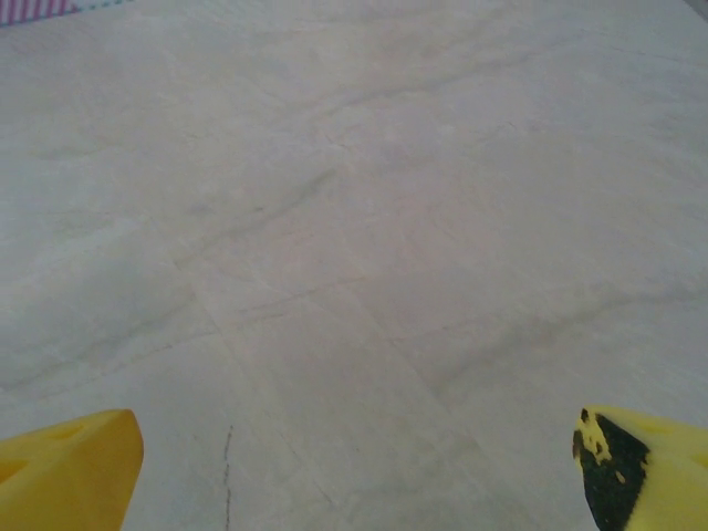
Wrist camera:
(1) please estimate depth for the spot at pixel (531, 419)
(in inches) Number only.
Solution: 6.2
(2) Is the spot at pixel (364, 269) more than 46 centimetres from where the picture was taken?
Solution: No
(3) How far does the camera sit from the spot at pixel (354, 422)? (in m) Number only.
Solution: 0.166
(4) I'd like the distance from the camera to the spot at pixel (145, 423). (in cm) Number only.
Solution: 17.6
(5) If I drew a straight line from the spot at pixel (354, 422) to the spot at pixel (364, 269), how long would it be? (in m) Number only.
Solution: 0.068
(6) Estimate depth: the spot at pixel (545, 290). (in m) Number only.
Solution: 0.184
